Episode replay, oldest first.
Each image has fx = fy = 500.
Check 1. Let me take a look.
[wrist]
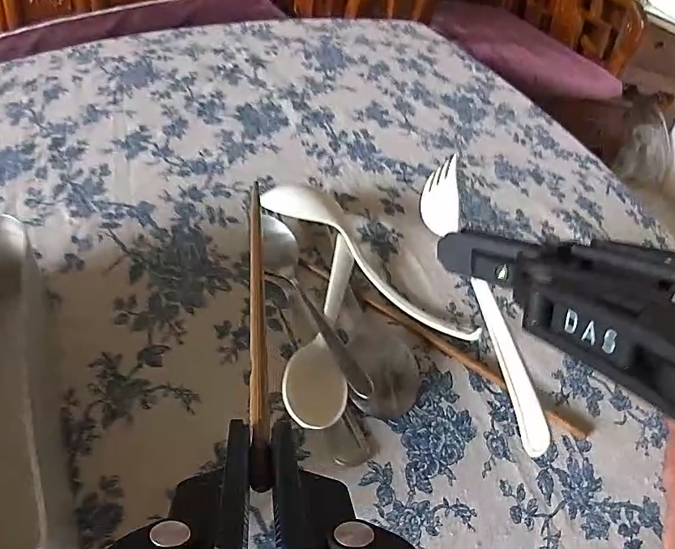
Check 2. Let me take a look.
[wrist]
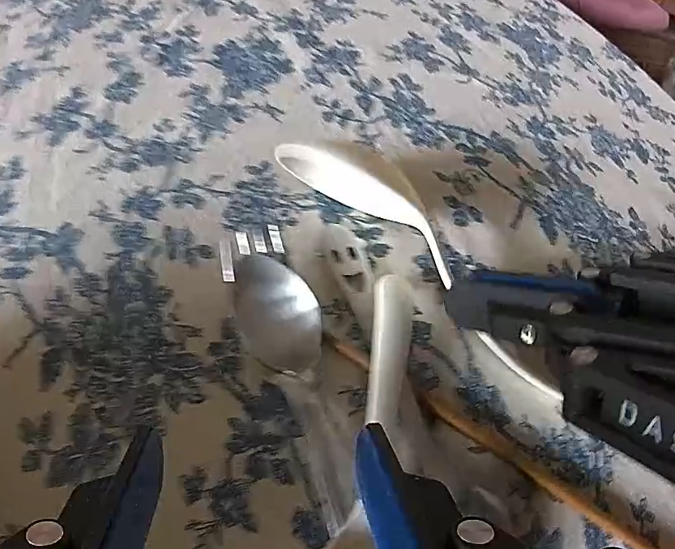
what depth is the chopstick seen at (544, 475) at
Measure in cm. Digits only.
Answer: 16.0
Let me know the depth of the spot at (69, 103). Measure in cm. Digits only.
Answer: 25.1
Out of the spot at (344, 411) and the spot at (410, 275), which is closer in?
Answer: spot at (344, 411)
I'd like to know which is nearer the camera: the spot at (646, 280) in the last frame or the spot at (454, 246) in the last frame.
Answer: spot at (646, 280) in the last frame
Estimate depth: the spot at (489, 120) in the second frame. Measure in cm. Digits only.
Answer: 27.6
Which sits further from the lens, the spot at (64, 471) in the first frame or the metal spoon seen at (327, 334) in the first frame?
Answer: metal spoon seen at (327, 334) in the first frame
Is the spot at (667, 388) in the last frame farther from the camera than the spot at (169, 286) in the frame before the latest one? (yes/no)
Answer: no
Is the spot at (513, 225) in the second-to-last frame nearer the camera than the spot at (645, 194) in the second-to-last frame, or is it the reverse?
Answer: spot at (513, 225) in the second-to-last frame
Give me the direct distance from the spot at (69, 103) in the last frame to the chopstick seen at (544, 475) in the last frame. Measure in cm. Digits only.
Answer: 30.4
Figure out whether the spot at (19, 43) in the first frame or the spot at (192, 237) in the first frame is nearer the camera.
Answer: spot at (192, 237) in the first frame
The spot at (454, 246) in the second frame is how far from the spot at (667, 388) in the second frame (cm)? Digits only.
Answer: 12.9
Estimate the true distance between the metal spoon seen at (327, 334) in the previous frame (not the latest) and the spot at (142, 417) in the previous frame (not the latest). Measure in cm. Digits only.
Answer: 10.7
